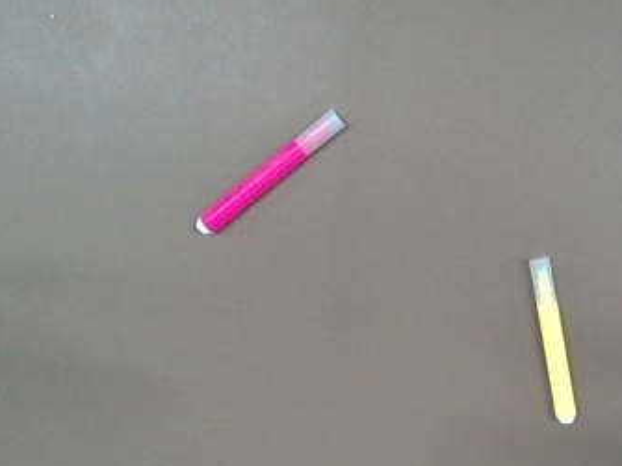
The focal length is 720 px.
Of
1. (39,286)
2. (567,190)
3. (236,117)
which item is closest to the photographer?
(567,190)

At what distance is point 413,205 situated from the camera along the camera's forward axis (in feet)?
1.772

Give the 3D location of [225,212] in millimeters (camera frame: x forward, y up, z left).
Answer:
(552, 14, 62)

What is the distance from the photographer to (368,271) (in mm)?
550

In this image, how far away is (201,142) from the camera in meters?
0.561

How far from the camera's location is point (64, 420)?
1.974ft

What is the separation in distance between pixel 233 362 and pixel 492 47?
309 mm

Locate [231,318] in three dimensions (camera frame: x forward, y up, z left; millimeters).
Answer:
(571, -67, 61)

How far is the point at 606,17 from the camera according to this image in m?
0.505

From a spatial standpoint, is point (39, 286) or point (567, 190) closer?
point (567, 190)

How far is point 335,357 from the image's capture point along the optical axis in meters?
0.561

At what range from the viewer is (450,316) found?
1.783ft

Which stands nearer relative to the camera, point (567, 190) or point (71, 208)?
point (567, 190)

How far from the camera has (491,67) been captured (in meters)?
0.522

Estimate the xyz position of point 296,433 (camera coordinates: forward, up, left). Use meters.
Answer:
(0.572, -0.161, 0.012)

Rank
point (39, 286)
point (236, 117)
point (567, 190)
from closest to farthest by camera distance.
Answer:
point (567, 190) → point (236, 117) → point (39, 286)

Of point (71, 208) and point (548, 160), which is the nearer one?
point (548, 160)

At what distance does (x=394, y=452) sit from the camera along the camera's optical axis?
561mm

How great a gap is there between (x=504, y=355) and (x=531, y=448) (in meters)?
0.081

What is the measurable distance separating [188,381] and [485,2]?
364 mm

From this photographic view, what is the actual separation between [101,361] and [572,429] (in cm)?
38.0

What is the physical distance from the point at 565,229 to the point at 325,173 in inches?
7.25

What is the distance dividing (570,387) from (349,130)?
0.259 meters
